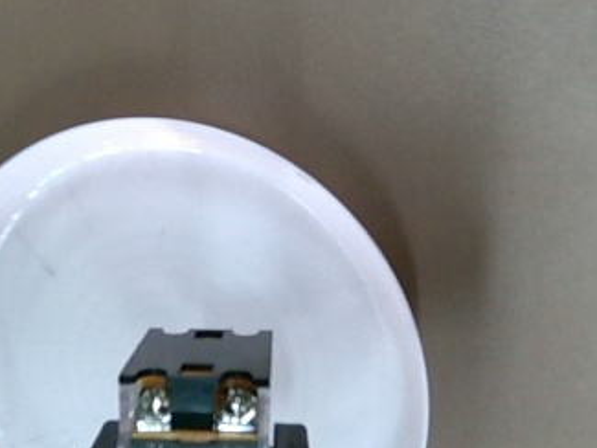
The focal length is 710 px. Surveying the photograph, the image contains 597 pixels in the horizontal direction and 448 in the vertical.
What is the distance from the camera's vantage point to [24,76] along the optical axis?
9.77 inches

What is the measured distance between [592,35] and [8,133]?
199 millimetres

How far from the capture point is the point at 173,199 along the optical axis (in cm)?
23.6

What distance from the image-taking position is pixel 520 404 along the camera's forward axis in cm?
23.9

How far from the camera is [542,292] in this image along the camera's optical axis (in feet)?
0.761

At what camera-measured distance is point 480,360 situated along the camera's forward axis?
9.40 inches

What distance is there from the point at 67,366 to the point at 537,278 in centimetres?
16.6

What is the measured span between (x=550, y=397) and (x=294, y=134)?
0.119 m

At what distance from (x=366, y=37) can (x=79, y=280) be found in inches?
5.07

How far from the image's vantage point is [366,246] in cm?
22.2

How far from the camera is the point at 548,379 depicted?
0.236m

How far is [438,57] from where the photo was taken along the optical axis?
0.739 ft

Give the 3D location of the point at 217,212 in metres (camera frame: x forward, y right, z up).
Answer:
(0.234, -0.027, 0.004)

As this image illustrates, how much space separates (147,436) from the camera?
13.3 centimetres

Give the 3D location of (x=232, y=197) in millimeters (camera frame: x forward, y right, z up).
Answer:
(232, -22, 9)

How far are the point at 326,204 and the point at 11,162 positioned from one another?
0.108m

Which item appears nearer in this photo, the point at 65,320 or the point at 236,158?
the point at 236,158

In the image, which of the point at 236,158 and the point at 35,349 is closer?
the point at 236,158

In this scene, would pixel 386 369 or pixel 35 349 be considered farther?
pixel 35 349

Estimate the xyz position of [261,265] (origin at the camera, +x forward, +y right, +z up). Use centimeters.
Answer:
(23.5, -1.2, -1.3)

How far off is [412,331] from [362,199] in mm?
45
